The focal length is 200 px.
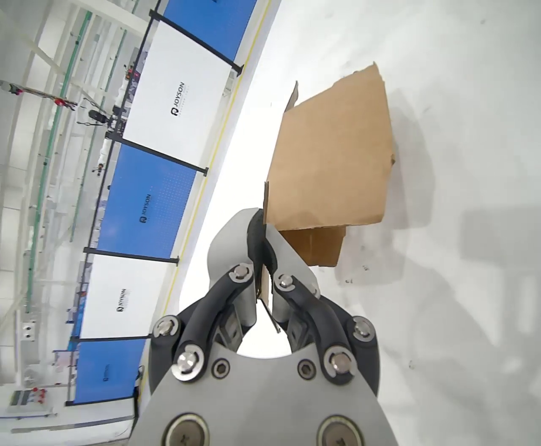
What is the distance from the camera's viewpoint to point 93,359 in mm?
2912

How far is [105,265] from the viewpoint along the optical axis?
257.9 cm

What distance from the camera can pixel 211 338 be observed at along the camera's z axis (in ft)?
0.23

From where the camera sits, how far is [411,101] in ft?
0.57

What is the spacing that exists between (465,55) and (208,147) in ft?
9.53

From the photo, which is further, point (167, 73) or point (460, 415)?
point (167, 73)

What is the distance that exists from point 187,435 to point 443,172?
205mm

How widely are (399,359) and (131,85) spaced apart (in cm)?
305.4

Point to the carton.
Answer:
(333, 161)

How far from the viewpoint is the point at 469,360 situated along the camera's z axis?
0.11 m

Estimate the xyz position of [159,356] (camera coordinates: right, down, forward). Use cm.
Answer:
(-3.5, 4.3, 6.5)

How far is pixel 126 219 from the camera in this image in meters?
2.51

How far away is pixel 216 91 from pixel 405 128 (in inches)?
118.23

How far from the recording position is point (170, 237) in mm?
2855

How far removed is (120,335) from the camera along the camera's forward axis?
302.8cm

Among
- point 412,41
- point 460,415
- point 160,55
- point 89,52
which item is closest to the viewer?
point 460,415

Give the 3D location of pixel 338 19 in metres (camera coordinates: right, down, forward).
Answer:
(0.109, -0.302, 0.270)

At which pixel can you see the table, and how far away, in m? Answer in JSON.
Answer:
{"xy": [465, 84], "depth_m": 0.140}
